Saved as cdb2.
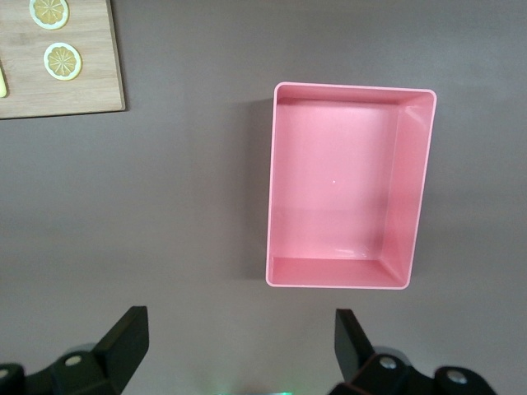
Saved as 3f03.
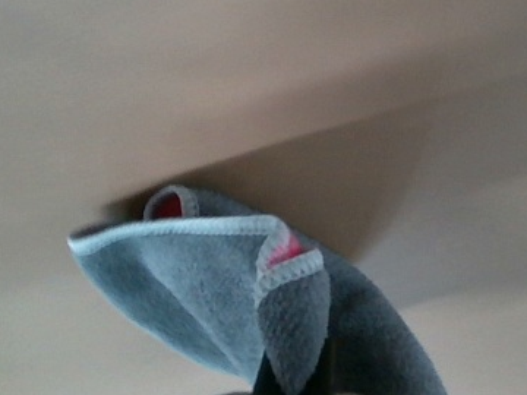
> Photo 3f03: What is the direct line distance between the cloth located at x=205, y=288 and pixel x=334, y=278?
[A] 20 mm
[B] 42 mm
[B] 42 mm
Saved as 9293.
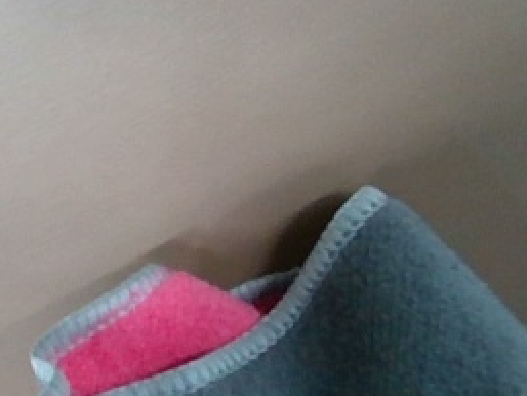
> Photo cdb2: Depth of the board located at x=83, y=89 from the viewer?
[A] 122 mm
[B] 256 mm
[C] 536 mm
[C] 536 mm
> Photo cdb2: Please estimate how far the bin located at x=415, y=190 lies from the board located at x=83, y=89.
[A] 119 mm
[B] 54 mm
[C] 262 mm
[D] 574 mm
[D] 574 mm
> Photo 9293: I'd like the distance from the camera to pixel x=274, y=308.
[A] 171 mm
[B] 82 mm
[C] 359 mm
[A] 171 mm
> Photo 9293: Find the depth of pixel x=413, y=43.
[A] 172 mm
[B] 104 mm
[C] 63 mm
[A] 172 mm
